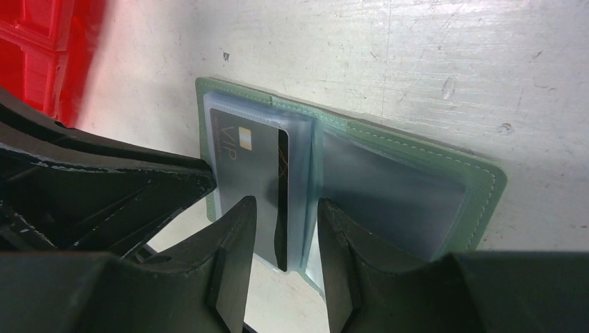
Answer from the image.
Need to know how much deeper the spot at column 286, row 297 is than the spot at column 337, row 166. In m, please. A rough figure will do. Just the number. 0.07
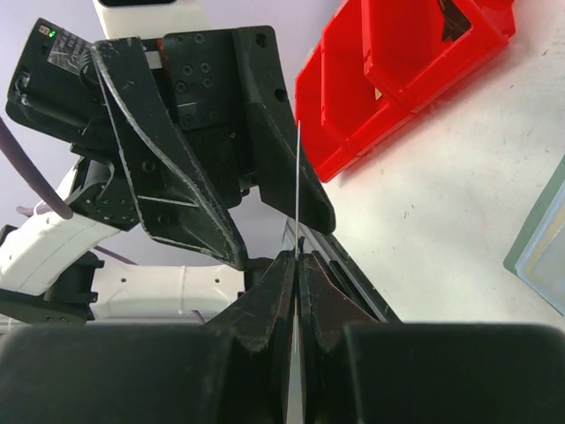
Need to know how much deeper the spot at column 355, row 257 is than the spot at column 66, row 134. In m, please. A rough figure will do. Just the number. 0.27
